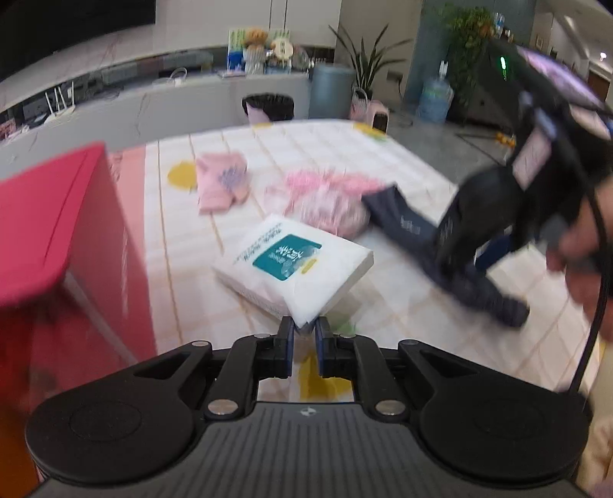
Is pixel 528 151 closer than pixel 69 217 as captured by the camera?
No

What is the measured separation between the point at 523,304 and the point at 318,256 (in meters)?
0.186

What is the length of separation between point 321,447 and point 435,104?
8.552 ft

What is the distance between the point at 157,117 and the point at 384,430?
1627 mm

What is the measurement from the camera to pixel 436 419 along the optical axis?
51 mm

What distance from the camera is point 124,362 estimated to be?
9.4 cm

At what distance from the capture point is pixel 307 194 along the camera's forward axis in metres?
0.287

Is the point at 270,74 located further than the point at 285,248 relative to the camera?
Yes

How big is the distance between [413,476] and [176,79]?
5.928 ft

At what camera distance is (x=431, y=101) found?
2017 millimetres

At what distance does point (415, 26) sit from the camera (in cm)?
163.9

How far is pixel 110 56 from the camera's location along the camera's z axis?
1022 millimetres

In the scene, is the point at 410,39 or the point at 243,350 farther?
the point at 410,39

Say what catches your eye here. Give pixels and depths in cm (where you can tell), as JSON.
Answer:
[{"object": "red box", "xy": [64, 245]}, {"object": "white tissue pack", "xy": [292, 262], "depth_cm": 16.3}]

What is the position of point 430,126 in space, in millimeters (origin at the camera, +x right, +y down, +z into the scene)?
(995, -1041, 2002)

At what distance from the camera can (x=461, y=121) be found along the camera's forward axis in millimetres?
2211

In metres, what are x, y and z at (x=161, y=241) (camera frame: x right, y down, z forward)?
(-0.126, -0.012, 0.224)

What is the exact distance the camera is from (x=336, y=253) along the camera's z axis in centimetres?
16.1
